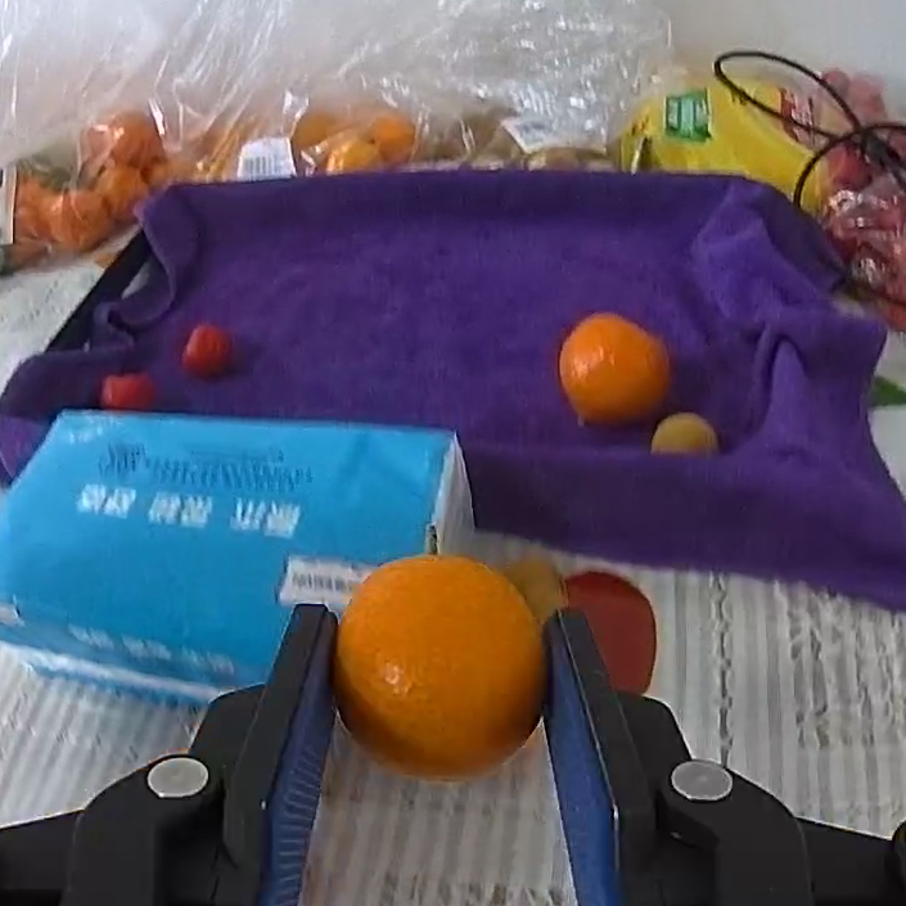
(1) Consider two statements: the orange @ 441,659 is to the right of the small yellow fruit @ 684,433, and the orange @ 441,659 is to the left of the small yellow fruit @ 684,433. Which statement fails, the first claim or the second claim?
A) the first claim
B) the second claim
Solution: A
(2) Were both items moved onto the same ray from the camera without changing their distances, which would be the occluder, the small yellow fruit @ 684,433 or the orange @ 441,659?
A) the orange
B) the small yellow fruit
Solution: A
(3) If a torch held at the camera lights two identical objects, which ends up lit more strongly, the small yellow fruit @ 684,433 or the orange @ 441,659?
A) the orange
B) the small yellow fruit
Solution: A
(4) Measured horizontally, which is nearer the left border of the photo: the blue pack or the orange @ 441,659?
A) the blue pack
B) the orange
Solution: A
(5) Should I advise someone starting from the small yellow fruit @ 684,433 to search to the left in the image for the blue pack?
A) no
B) yes
Solution: B
